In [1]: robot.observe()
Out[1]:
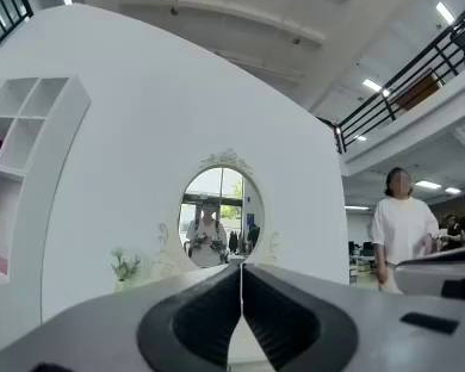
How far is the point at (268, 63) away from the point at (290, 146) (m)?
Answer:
roughly 4.37 metres
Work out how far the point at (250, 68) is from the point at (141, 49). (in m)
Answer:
roughly 3.89 metres
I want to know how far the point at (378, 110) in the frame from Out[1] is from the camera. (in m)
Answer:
roughly 2.73 metres
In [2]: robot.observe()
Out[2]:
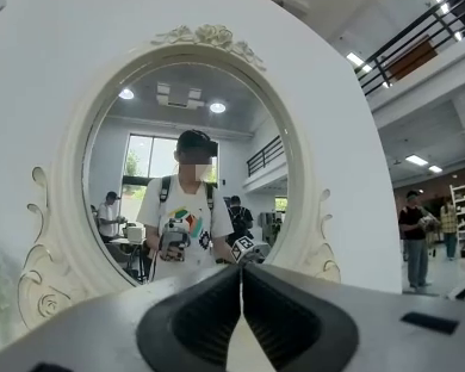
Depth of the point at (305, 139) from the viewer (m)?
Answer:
roughly 0.43 metres
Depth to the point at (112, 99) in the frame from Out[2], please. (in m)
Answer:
roughly 0.32 metres
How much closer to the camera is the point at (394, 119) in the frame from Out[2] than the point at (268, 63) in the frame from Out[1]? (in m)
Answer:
2.35 metres
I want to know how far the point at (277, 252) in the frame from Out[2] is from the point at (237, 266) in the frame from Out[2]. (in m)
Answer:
roughly 0.29 metres
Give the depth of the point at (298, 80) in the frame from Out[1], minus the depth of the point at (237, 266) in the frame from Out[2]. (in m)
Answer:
4.41 metres
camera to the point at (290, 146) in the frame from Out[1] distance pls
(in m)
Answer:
roughly 1.19 metres
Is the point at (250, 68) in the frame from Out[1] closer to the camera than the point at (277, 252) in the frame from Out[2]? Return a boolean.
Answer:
false
